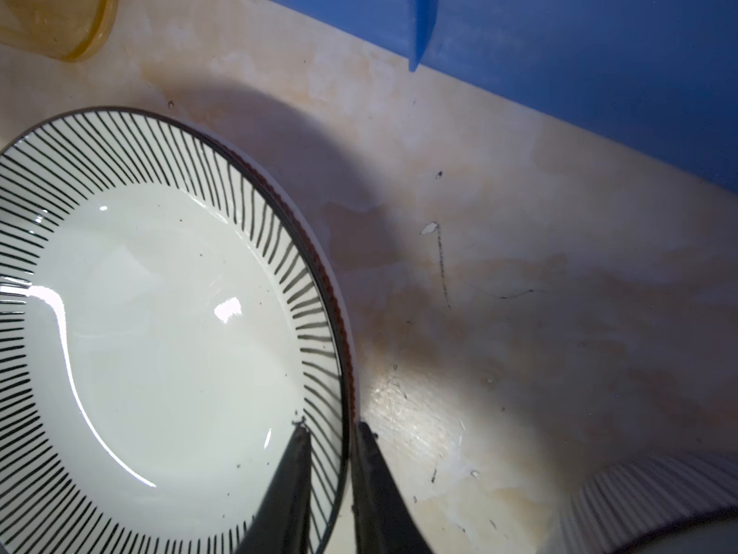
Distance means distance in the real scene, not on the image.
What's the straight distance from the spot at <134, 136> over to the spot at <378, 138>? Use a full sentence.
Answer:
As the crow flies, the spot at <134, 136> to the spot at <378, 138> is 9.9 centimetres.
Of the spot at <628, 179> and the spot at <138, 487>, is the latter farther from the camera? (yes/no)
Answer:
Yes.
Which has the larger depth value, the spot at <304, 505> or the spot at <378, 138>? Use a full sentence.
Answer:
In terms of distance to the camera, between the spot at <304, 505> and the spot at <378, 138> the larger belongs to the spot at <378, 138>.
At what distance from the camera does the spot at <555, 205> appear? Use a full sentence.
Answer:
In this image, the depth of the spot at <555, 205> is roughly 12.8 centimetres.
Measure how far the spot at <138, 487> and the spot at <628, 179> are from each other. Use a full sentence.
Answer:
A straight line from the spot at <138, 487> to the spot at <628, 179> would be 24.9 centimetres long.
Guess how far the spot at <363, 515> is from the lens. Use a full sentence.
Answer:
The camera depth at the spot at <363, 515> is 7.4 centimetres.
